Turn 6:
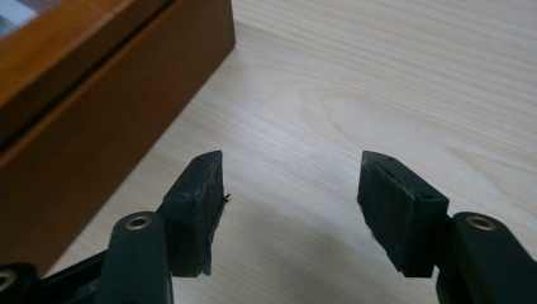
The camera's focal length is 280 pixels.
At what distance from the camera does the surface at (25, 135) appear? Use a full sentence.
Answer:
The picture puts the surface at (25, 135) at a depth of 83 millimetres.
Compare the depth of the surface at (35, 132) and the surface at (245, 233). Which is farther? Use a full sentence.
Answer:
Depth comparison of the surface at (35, 132) and the surface at (245, 233): the farther is the surface at (245, 233).
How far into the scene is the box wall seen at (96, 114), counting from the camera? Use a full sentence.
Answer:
In camera coordinates, the box wall seen at (96, 114) has a depth of 101 millimetres.
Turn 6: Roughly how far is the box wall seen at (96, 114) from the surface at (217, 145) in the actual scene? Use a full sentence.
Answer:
The estimated distance from the surface at (217, 145) to the box wall seen at (96, 114) is 56 millimetres.
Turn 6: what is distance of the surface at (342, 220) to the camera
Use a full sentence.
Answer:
The surface at (342, 220) appears at a camera distance of 123 millimetres.
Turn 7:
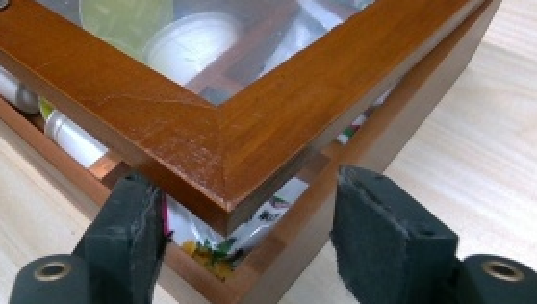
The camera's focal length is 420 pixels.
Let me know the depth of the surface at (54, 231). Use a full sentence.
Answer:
The distance between the lens and the surface at (54, 231) is 178 millimetres.
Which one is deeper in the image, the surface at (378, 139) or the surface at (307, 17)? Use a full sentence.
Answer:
Between the surface at (307, 17) and the surface at (378, 139), the more distant from the lens is the surface at (307, 17).
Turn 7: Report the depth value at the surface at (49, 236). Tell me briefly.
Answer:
The camera depth at the surface at (49, 236) is 177 millimetres.
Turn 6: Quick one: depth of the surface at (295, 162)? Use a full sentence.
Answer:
The surface at (295, 162) appears at a camera distance of 137 millimetres.
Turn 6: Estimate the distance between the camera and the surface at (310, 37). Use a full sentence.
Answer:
The estimated depth of the surface at (310, 37) from the camera is 180 millimetres.
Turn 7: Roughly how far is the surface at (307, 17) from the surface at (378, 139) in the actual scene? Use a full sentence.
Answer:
A straight line from the surface at (307, 17) to the surface at (378, 139) would be 66 millimetres long.
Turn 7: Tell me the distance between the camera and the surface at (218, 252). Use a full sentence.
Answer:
The surface at (218, 252) appears at a camera distance of 139 millimetres.
